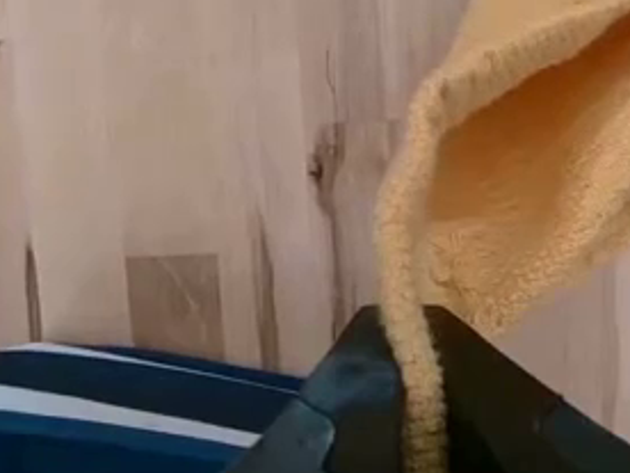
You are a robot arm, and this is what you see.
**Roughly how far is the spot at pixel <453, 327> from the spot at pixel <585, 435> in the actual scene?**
3.0 centimetres

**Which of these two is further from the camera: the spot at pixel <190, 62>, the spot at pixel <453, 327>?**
the spot at pixel <190, 62>

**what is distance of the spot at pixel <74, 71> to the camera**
34.0 centimetres

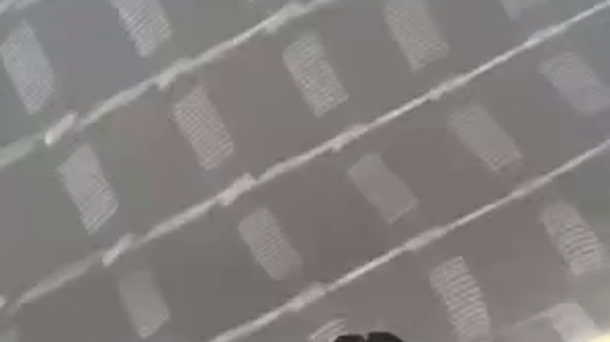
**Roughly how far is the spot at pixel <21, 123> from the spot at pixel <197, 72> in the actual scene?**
4.8 centimetres

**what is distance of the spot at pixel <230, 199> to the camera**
17.3 centimetres

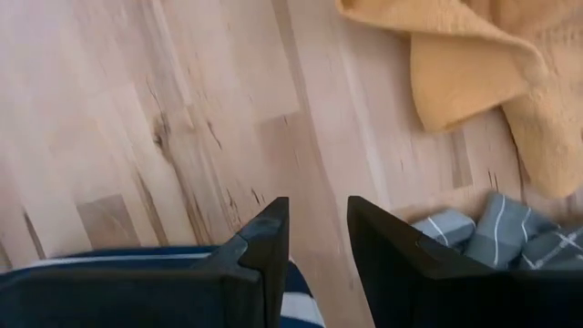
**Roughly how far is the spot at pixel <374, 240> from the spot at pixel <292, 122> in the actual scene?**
18.6 centimetres

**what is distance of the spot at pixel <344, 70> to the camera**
25.0 centimetres

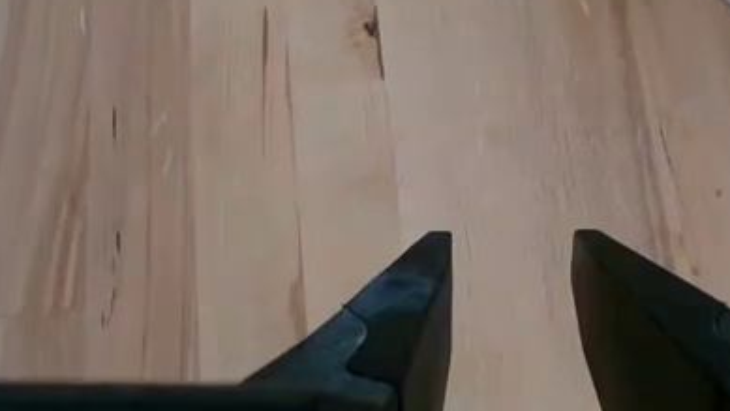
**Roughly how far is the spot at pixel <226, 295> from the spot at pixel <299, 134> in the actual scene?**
7.7 centimetres

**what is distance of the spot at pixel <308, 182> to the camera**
27.9 centimetres

